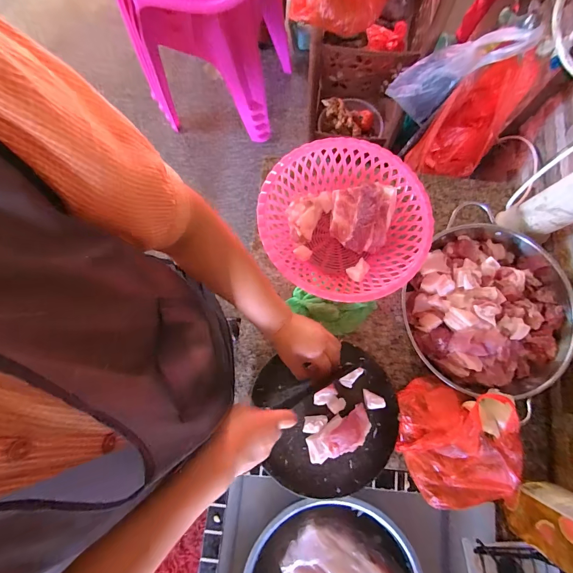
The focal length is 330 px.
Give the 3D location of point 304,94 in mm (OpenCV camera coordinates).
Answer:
(89, -931, 1580)

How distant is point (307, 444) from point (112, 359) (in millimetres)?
405

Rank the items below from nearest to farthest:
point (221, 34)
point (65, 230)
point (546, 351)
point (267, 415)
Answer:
point (65, 230) < point (267, 415) < point (546, 351) < point (221, 34)

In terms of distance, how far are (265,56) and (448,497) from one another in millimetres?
1848

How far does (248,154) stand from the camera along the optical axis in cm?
150.6

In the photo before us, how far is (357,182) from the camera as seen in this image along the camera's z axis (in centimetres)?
67.5

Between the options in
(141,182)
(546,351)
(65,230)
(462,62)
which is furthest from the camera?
(462,62)

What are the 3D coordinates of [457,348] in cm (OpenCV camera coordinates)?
(28.9, 10.5, 55.3)

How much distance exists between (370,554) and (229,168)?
144.2 cm

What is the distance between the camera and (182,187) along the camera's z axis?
1.136 feet

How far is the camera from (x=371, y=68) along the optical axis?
824 mm

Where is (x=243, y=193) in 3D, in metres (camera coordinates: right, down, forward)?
(-0.198, -0.423, 1.484)

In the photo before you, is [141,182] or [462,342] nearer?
[141,182]

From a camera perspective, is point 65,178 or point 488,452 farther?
point 488,452

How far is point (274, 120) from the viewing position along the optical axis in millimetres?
1564

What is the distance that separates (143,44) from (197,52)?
7.04 inches

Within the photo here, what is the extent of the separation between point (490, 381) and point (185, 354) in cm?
52.3

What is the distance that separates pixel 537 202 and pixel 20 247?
72.8 cm

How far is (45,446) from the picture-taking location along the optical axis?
204mm

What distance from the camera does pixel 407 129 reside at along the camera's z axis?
1.163 meters

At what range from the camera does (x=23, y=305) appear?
0.604 ft

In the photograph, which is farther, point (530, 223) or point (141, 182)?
point (530, 223)

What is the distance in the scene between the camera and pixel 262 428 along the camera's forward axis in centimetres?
43.4
